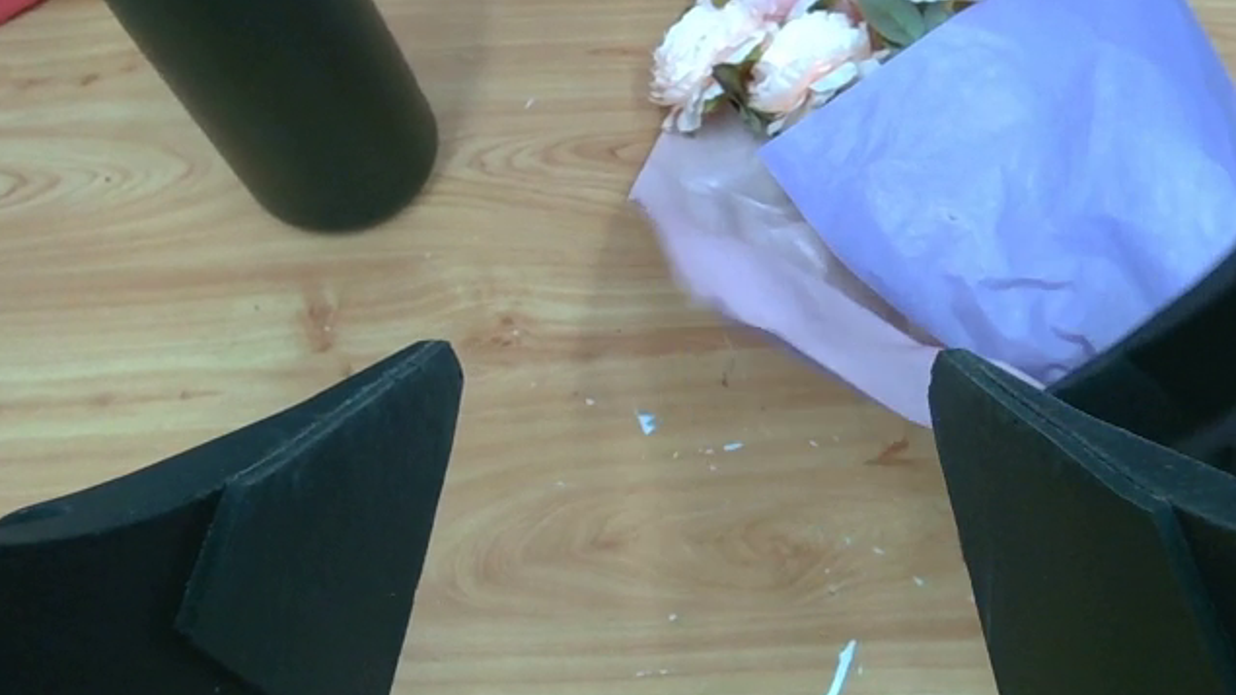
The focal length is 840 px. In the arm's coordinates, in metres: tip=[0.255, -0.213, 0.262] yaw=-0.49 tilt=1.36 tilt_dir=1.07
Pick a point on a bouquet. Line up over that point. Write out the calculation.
Bouquet: pixel (964, 166)
Where the gripper would land: (659, 565)
Offset right in the image ≈ 0.133 m
Offset up in the image ≈ 0.166 m
Image right, in the arm's axes = (cos(yaw), sin(yaw)) = (cos(-0.49), sin(-0.49)) = (0.882, -0.471)
Image up, in the arm's axes = (-sin(yaw), cos(yaw)) = (0.471, 0.882)
Move = offset right × image right + offset up × image up = 0.133 × (0.882, -0.471) + 0.166 × (0.471, 0.882) = (0.195, 0.084) m
Target = tip + move = (0.255, -0.213) + (0.195, 0.084) = (0.450, -0.129) m
Length of the move = √(0.195² + 0.084²) = 0.212 m
Lined up to begin with (within 0.02 m)? 0.212 ≥ 0.02, so no
